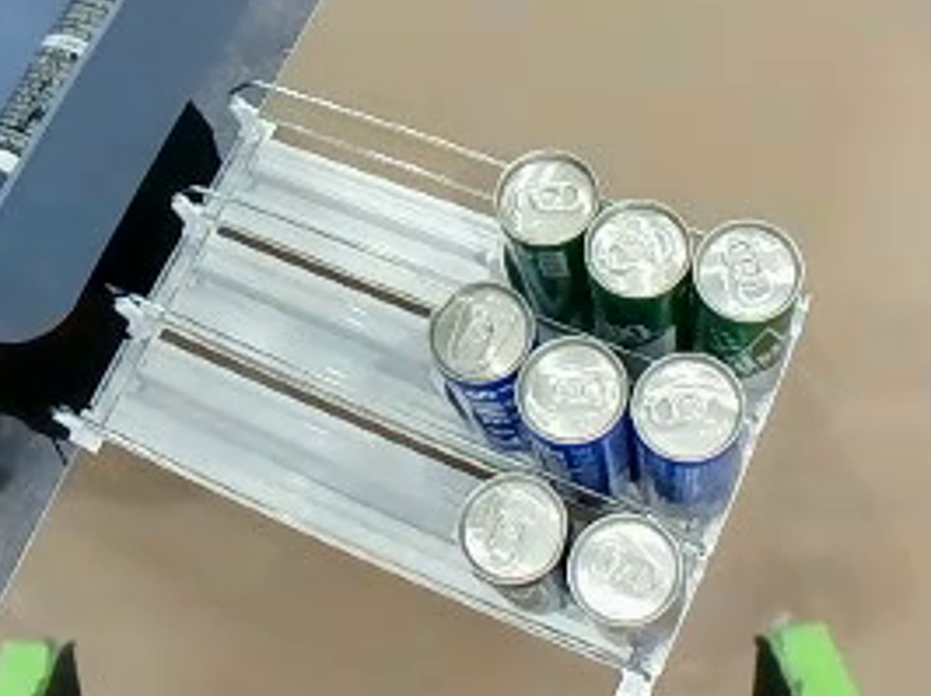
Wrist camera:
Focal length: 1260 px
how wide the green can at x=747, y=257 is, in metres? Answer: 0.052
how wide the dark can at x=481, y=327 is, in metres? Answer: 0.039
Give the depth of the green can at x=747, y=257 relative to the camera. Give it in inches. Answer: 22.8
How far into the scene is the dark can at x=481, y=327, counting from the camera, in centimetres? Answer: 59.3
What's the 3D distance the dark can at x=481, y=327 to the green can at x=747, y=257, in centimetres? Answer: 13.0
